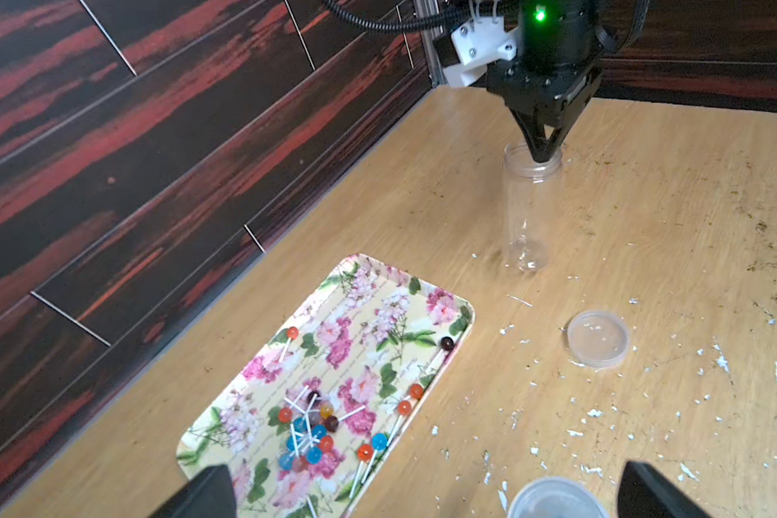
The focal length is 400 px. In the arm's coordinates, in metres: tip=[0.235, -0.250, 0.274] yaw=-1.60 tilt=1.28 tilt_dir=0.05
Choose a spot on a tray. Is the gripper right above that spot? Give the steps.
Tray: at (450, 317)
Where the gripper would land: below the image
Gap right in the image ≈ -0.032 m
Gap up in the image ≈ 0.246 m
Image right, in the arm's axes = (cos(yaw), sin(yaw)) = (cos(-1.60), sin(-1.60)) = (-0.029, -1.000)
Image up, in the arm's axes = (-sin(yaw), cos(yaw)) = (1.000, -0.029)
Move = gap right · image right + gap up · image up = -0.032 · (-0.029, -1.000) + 0.246 · (1.000, -0.029) = (0.247, 0.025) m
Target = tip + move = (0.235, -0.250) + (0.247, 0.025) = (0.482, -0.225) m
Distance to move = √(0.247² + 0.025²) = 0.248 m
Lined up (within 0.02 m)? 0.248 ≥ 0.02, so no
